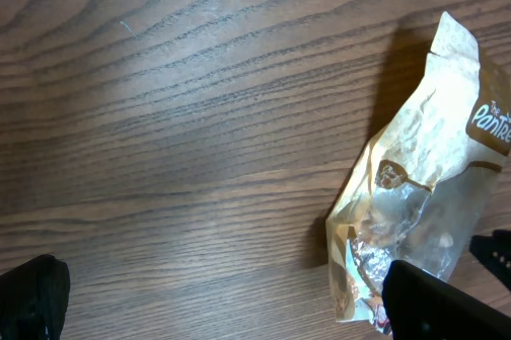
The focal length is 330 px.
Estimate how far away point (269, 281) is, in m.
0.245
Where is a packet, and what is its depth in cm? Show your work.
Location: (407, 211)
Edges: (350, 320), (487, 57)
Size in pixels = √((487 − 350)² + (320 − 57)²) = 297 px
Real size ≈ 19.4 cm
Distance from the camera = focal length × real size ÷ size in pixels = 330 × 19.4 ÷ 297 = 21.6 cm
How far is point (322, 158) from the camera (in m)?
0.232
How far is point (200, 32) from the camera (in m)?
0.189
